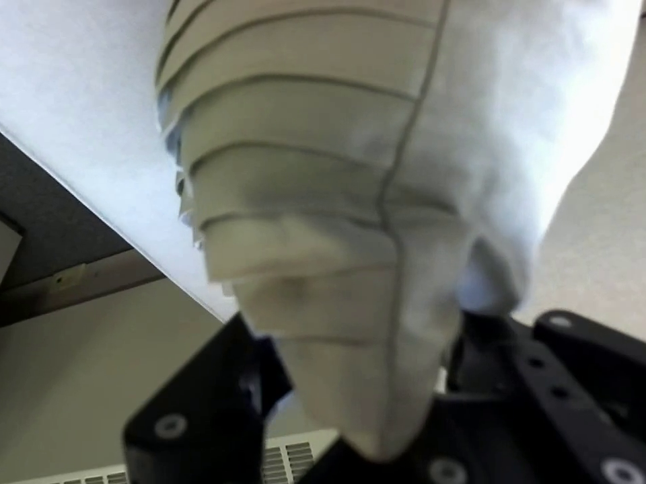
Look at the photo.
What distance is the spot at <64, 148> from the camera at? 54.6 cm
Please identify which of the spot at <357, 367> and the spot at <30, 204> is nearest the camera. the spot at <357, 367>
please estimate depth for the spot at <160, 292> 146.5 cm
Tell me how much more distant the spot at <17, 160> is than the spot at <441, 417>. 139.8 cm
Not the pixel distance, the real one: how far is the spot at <160, 292> from the spot at <594, 216>? 125.8 cm
how far is it the spot at <357, 367> to the spot at <30, 204> 181.7 cm
From the viewpoint of this shot, is the spot at <594, 216> under 68 cm away? yep
